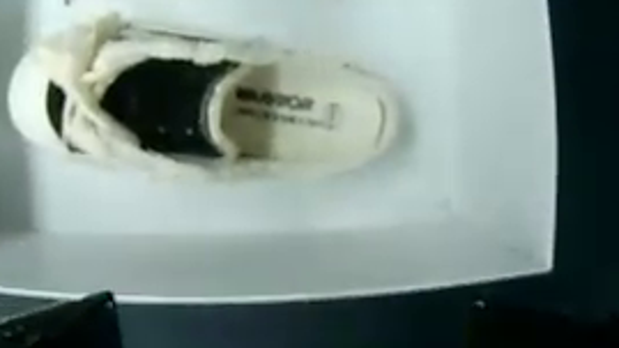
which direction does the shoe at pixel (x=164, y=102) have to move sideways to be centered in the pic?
Right.

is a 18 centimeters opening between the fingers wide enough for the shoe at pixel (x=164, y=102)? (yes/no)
Yes.

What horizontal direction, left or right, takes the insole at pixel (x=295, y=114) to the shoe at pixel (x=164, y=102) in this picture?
Left.

